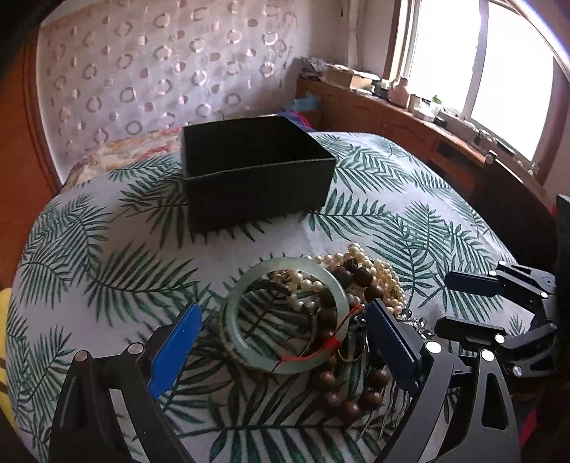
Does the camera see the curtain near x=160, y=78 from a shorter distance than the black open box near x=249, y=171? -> No.
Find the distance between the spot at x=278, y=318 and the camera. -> The distance from the camera to the spot at x=278, y=318 is 5.5 inches.
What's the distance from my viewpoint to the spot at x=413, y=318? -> The spot at x=413, y=318 sits 5.6 inches from the camera.
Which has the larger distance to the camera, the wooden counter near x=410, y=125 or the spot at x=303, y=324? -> Seen from the camera, of the wooden counter near x=410, y=125 and the spot at x=303, y=324 the further one is the wooden counter near x=410, y=125.
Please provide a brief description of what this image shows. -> The image shows a robotic gripper positioned over a table with a leaf-patterned covering, on which lie a pale green bangle, assorted beaded jewellery and an open black box.
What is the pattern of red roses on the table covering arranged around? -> The covering has green leaves, not red roses.
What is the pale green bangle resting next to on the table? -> The bangle is resting next to a pile of beaded jewellery.
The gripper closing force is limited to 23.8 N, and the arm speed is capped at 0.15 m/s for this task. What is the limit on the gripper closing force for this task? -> The gripper closing force is limited to 23.8 N.
